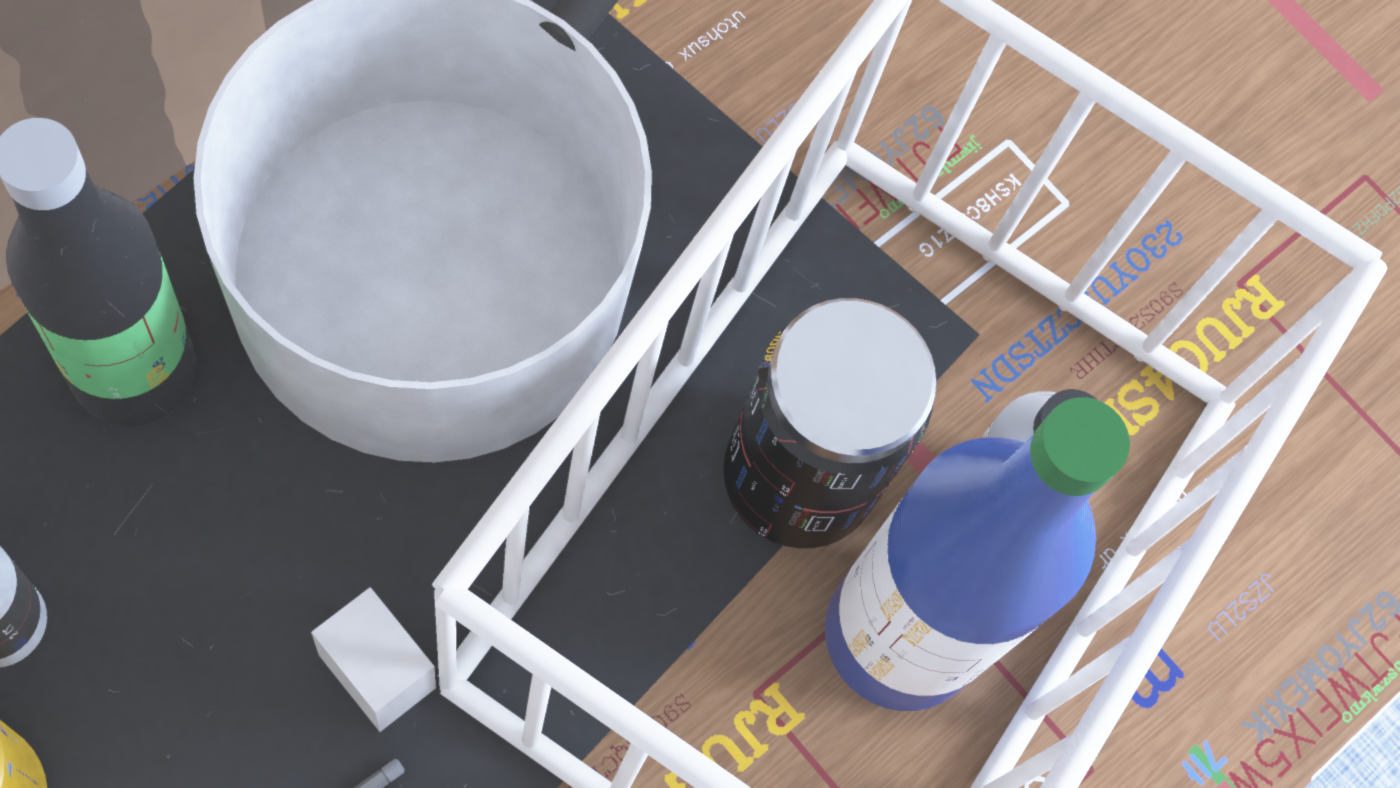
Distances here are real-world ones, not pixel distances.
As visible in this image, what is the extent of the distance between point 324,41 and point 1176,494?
46.4cm

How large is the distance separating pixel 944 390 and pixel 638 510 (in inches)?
6.57

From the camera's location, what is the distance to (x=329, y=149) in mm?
1004

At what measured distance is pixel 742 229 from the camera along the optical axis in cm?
101.9

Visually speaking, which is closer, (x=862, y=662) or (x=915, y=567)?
(x=915, y=567)

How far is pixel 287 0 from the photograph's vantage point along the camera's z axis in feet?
4.80

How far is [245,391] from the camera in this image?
96.2 cm

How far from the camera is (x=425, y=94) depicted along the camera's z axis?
1.01m

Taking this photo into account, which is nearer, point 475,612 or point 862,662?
point 475,612

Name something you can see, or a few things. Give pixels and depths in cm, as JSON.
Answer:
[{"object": "pot", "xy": [425, 216], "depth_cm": 99.8}, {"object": "jar", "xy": [828, 422], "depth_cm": 83.2}]

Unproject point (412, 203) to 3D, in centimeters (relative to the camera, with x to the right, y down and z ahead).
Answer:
(-14.3, -9.5, 99.9)

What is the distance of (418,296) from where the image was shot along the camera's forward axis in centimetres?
98.4

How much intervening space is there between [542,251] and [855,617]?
0.25 m

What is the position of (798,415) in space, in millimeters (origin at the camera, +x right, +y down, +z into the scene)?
(41, 9, 832)

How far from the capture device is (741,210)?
0.81m

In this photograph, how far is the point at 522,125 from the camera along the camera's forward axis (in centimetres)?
102.0

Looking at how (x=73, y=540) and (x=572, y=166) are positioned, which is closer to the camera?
(x=73, y=540)

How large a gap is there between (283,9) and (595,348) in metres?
0.66
